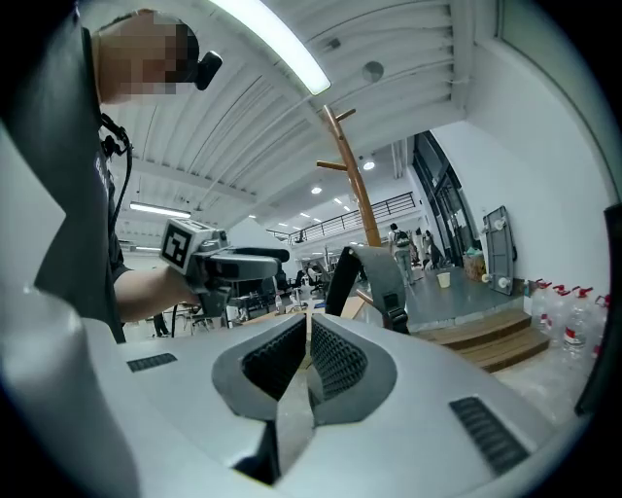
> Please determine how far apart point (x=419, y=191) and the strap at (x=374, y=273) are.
Just about 6.55 m.
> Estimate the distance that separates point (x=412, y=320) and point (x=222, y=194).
About 3.54 m, straight-line.
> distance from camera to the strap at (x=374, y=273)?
I'd say 0.25 m.
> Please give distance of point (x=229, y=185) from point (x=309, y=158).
Best guess: 1.51 m.
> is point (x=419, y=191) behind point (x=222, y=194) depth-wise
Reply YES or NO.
YES.
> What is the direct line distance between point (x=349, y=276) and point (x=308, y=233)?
My estimate is 6.11 m.
